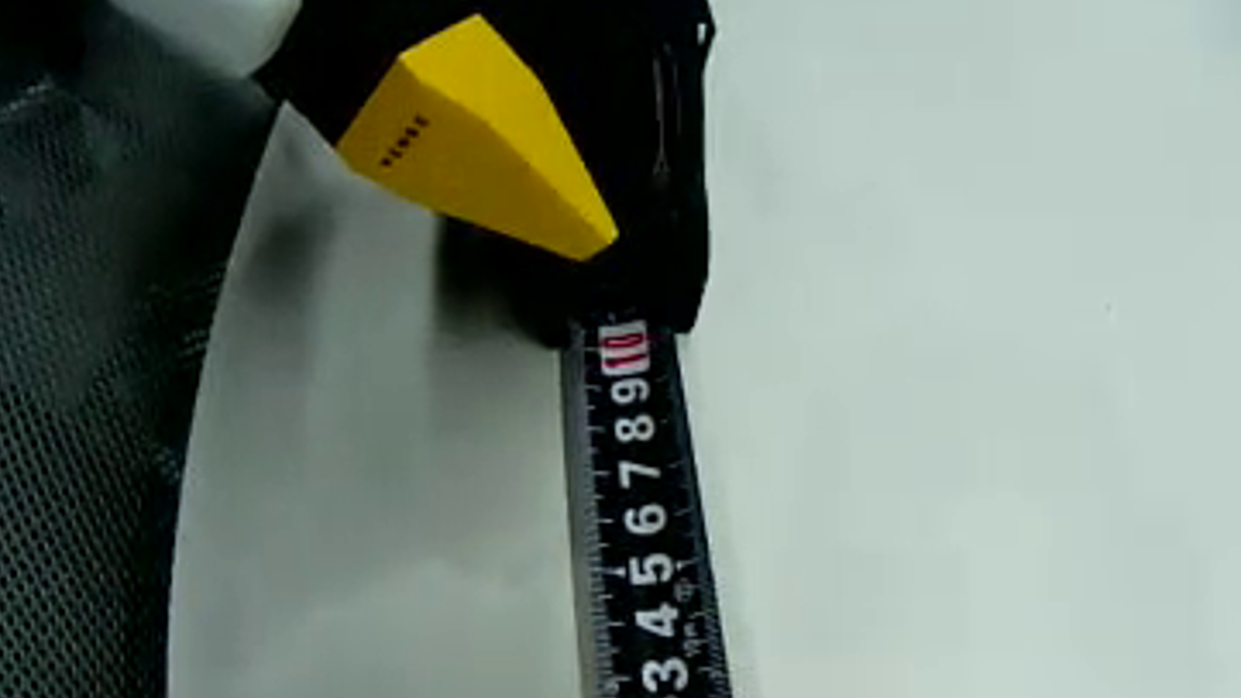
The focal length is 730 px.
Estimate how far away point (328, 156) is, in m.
0.209
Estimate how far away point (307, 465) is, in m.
0.160
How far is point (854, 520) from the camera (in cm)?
14.6
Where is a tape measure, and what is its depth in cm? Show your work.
Location: (651, 634)
Opposite edges: (580, 593), (713, 576)
Size in the image = sqrt((713 - 580)**2 + (593 - 576)**2) = 134 px
Real size ~ 2.5 cm
Distance = focal length * real size / size in the image = 730 * 2.5 / 134 = 13.6 cm
